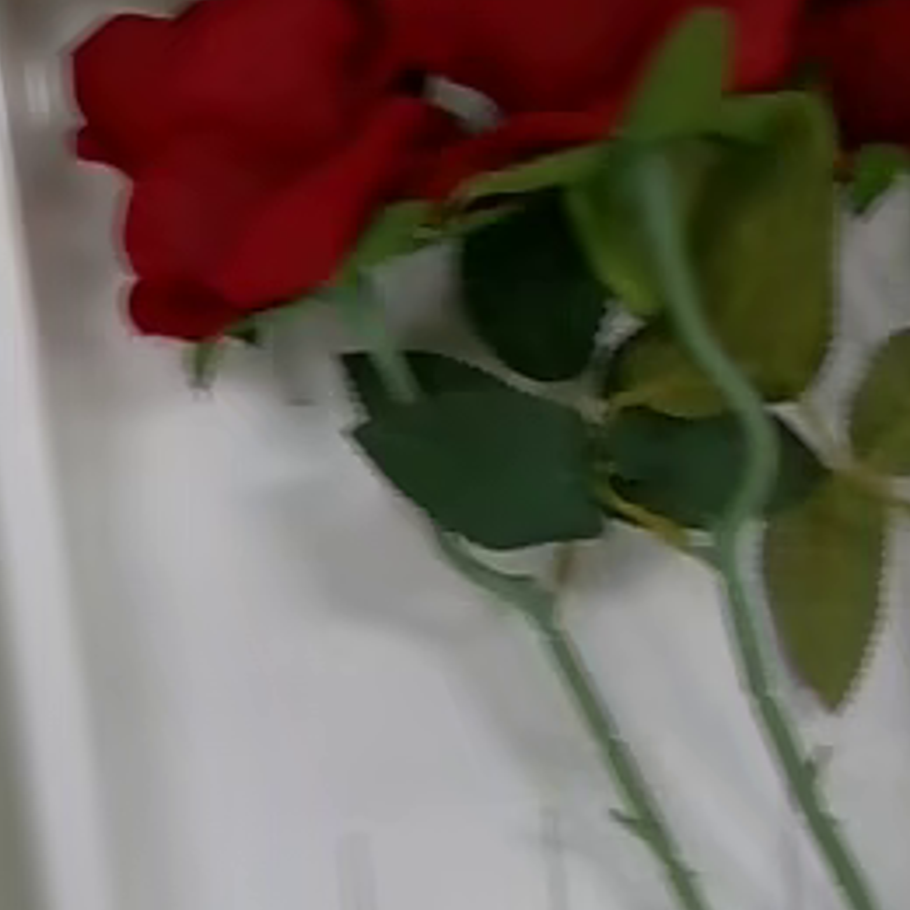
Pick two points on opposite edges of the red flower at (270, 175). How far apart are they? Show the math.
Physical span ≈ 5.5 cm
Endpoints: (197, 5), (318, 285)
Span in the image = √((318 - 197)² + (285 - 5)²) = 305 px
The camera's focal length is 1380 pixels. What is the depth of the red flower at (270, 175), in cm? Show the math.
Distance = focal length × physical span / span in the image = 1380 × 5.5 / 305 = 24.9 cm
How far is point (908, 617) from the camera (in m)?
0.337
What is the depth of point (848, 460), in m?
0.320
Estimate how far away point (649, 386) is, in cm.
27.2
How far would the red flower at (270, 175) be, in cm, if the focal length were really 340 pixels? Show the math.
Distance = focal length × physical span / span in the image = 340 × 5.5 / 305 = 6.1 cm
